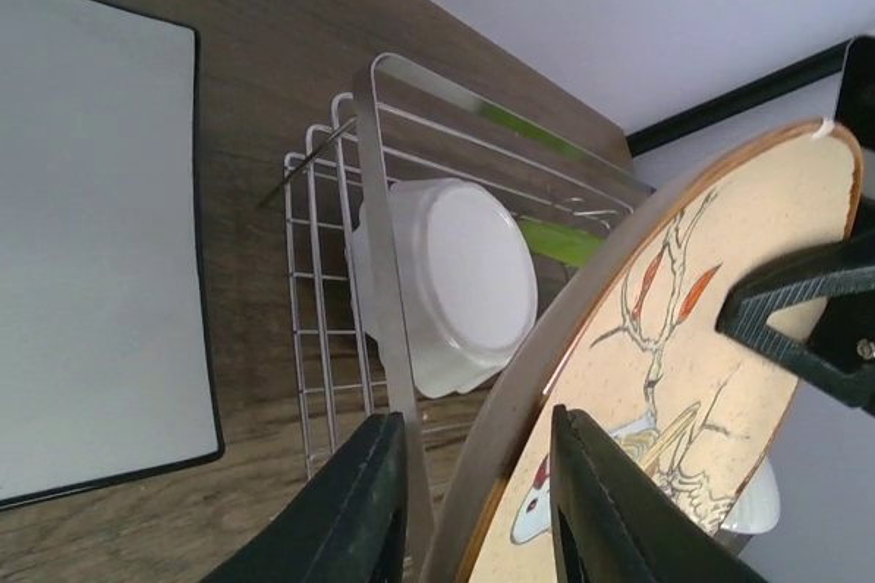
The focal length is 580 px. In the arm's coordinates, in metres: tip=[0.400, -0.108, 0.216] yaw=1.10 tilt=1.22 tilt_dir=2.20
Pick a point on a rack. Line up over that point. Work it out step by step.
Rack: pixel (390, 245)
Spot straight below the gripper: (478, 445)
Gap right in the image ≈ 0.053 m, ignoring height (the point only appears left of the landing spot because of the viewpoint)
Gap up in the image ≈ 0.097 m
Image right, in the arm's axes = (cos(yaw), sin(yaw)) = (cos(1.10), sin(1.10)) = (0.454, 0.891)
Image up, in the arm's axes = (-sin(yaw), cos(yaw)) = (-0.891, 0.454)
Move = gap right × image right + gap up × image up = 0.053 × (0.454, 0.891) + 0.097 × (-0.891, 0.454) = (-0.062, 0.091) m
New position = tip + move = (0.400, -0.108) + (-0.062, 0.091) = (0.338, -0.017) m
Distance to move = √((-0.062)² + 0.091²) = 0.110 m
Lined up before the move (within 0.02 m)? 0.110 ≥ 0.02, so no
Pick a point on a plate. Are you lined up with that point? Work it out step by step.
Plate: pixel (689, 321)
Spot straight below the gripper: (478, 445)
Gap right in the image ≈ 0.077 m
Gap up in the image ≈ 0.043 m
Image right, in the arm's axes = (cos(yaw), sin(yaw)) = (cos(1.10), sin(1.10)) = (0.454, 0.891)
Image up, in the arm's axes = (-sin(yaw), cos(yaw)) = (-0.891, 0.454)
Move = gap right × image right + gap up × image up = 0.077 × (0.454, 0.891) + 0.043 × (-0.891, 0.454) = (-0.003, 0.088) m
New position = tip + move = (0.400, -0.108) + (-0.003, 0.088) = (0.397, -0.020) m
Distance to move = √((-0.003)² + 0.088²) = 0.088 m
Lined up (within 0.02 m)? 0.088 ≥ 0.02, so no
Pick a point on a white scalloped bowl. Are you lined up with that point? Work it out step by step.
White scalloped bowl: pixel (455, 284)
Spot straight below the gripper: (478, 445)
Gap right in the image ≈ 0.140 m, ignoring height (the point only appears left of the landing spot because of the viewpoint)
Gap up in the image ≈ 0.128 m
Image right, in the arm's axes = (cos(yaw), sin(yaw)) = (cos(1.10), sin(1.10)) = (0.454, 0.891)
Image up, in the arm's axes = (-sin(yaw), cos(yaw)) = (-0.891, 0.454)
Move = gap right × image right + gap up × image up = 0.140 × (0.454, 0.891) + 0.128 × (-0.891, 0.454) = (-0.050, 0.183) m
New position = tip + move = (0.400, -0.108) + (-0.050, 0.183) = (0.350, 0.075) m
Distance to move = √((-0.050)² + 0.183²) = 0.190 m
Lined up (within 0.02 m)? 0.190 ≥ 0.02, so no
